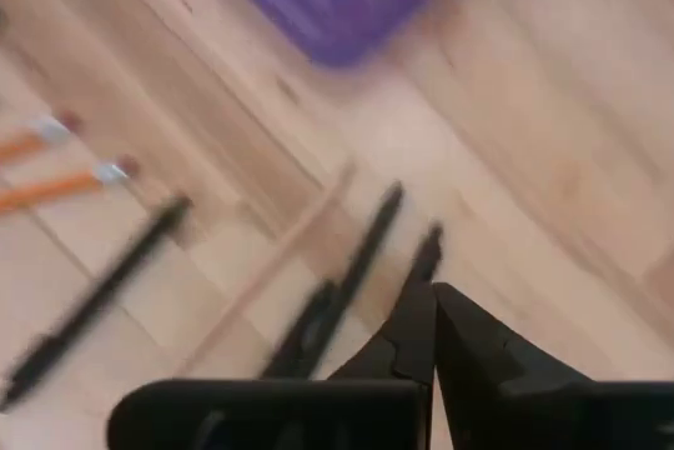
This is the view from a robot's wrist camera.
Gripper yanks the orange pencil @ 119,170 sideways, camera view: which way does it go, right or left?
right
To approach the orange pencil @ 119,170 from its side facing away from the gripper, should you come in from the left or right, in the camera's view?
left
